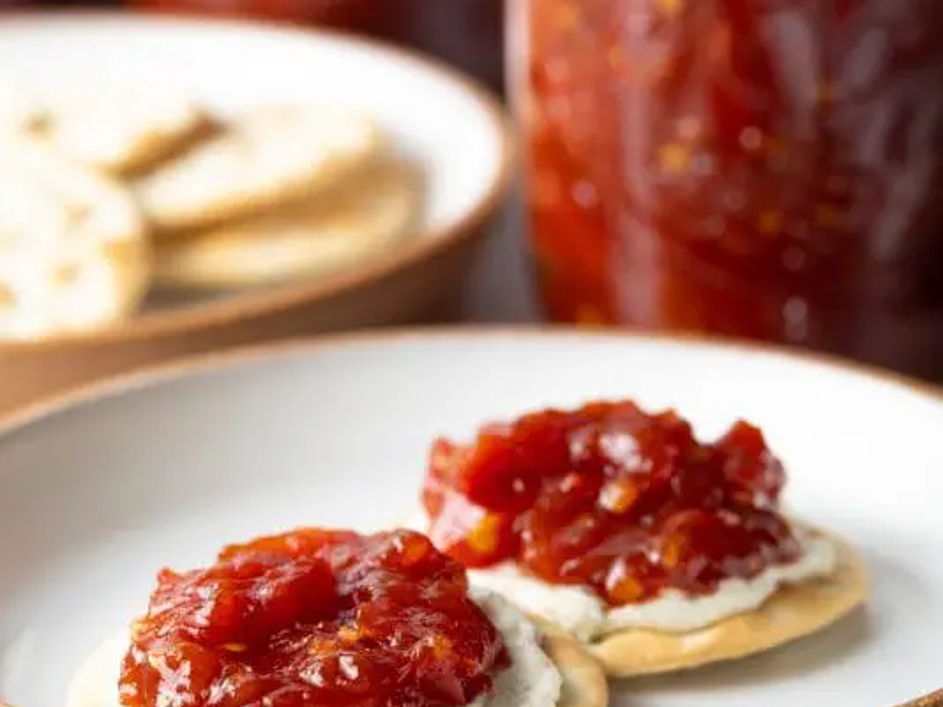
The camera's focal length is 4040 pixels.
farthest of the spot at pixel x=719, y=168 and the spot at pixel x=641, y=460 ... The spot at pixel x=719, y=168.
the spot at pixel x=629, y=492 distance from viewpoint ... 44 cm.
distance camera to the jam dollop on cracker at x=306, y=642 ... 41 cm.
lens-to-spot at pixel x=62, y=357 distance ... 50 cm.
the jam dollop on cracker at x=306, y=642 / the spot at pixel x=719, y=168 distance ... 13 cm.
